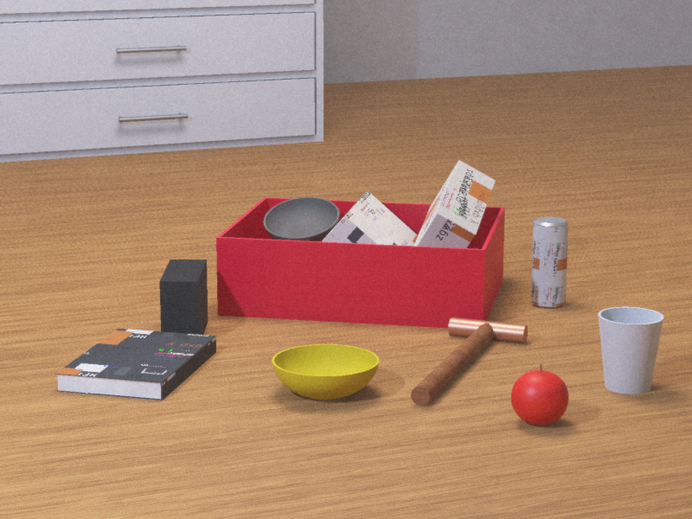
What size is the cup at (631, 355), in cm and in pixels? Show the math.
Actual span: about 11.9 cm
Edges: (631, 307), (631, 394)
Span in the image = 394 - 307 = 87 px
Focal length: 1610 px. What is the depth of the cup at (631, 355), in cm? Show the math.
Depth = focal length * actual span / span in the image = 1610 * 11.9 / 87 = 220.2 cm
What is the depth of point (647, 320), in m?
2.103
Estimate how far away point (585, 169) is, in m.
3.576
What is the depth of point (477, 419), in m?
1.975
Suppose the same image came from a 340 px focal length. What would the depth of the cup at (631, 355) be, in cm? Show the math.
Depth = focal length * actual span / span in the image = 340 * 11.9 / 87 = 46.5 cm
